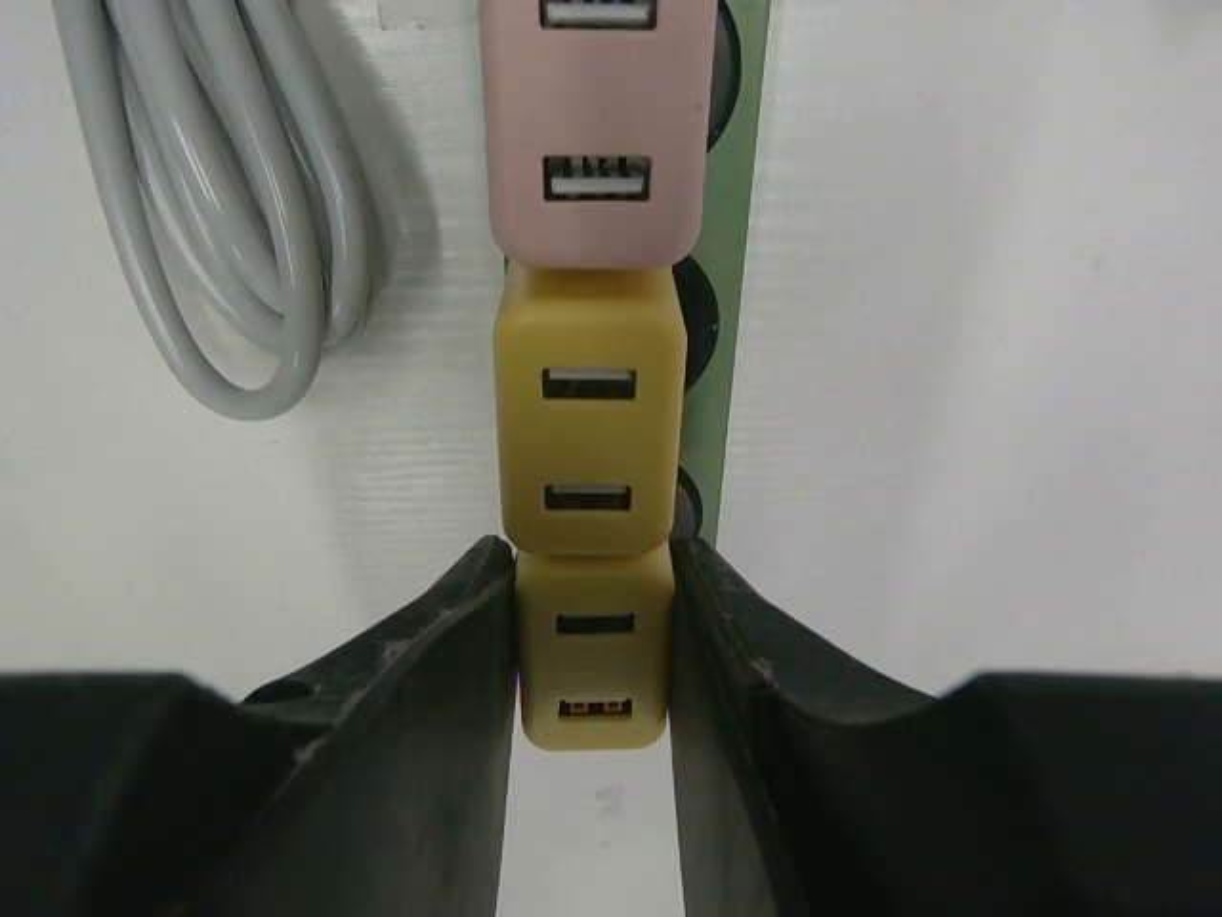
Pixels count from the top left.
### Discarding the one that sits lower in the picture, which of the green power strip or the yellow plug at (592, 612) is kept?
the green power strip

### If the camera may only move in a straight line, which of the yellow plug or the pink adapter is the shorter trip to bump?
the pink adapter

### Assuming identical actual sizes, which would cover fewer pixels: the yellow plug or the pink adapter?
the yellow plug

